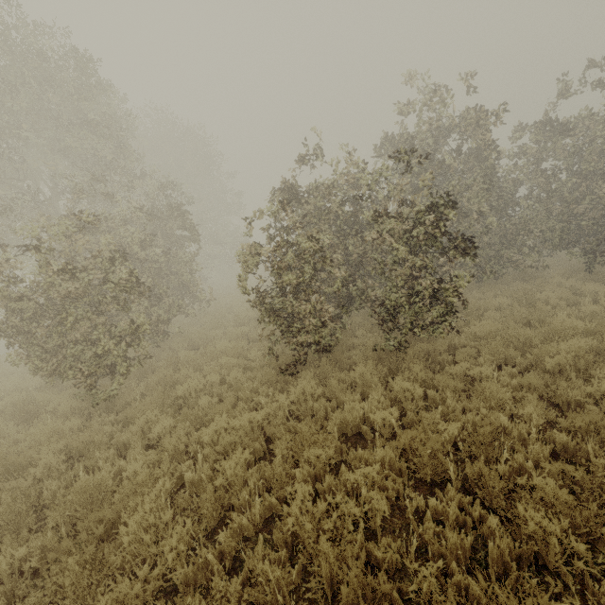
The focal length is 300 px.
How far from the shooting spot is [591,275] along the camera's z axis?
36.4 ft

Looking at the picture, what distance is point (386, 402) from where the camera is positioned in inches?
207

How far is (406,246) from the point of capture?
6500 mm

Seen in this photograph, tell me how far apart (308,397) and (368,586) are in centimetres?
306

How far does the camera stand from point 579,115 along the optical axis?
1021 centimetres

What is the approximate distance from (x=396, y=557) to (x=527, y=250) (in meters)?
12.2

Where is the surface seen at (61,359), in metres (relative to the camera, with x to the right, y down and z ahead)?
(-5.38, 1.28, 6.77)

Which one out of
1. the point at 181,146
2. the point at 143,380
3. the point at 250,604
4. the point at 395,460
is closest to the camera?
the point at 250,604

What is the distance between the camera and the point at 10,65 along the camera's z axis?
31.3ft

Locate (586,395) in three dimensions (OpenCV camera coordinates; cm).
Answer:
(434, 142, 462)

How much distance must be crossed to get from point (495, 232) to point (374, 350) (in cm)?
855

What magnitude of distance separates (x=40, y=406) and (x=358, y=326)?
9.07m

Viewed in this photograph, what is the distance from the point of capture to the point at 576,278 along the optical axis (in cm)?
1088

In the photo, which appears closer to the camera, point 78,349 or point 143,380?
point 78,349

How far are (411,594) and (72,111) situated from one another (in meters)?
17.0

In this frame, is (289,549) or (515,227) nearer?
(289,549)

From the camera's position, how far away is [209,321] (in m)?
12.9

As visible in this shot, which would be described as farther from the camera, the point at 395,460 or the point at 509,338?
the point at 509,338

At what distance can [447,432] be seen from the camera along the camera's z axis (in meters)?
4.59

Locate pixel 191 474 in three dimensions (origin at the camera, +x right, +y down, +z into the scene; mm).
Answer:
(-1657, 2559, 4512)

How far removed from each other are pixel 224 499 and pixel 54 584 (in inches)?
73.7

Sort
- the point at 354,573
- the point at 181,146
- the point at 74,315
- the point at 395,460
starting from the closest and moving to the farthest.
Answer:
the point at 354,573 < the point at 395,460 < the point at 74,315 < the point at 181,146

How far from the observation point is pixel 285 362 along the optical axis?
7305 mm
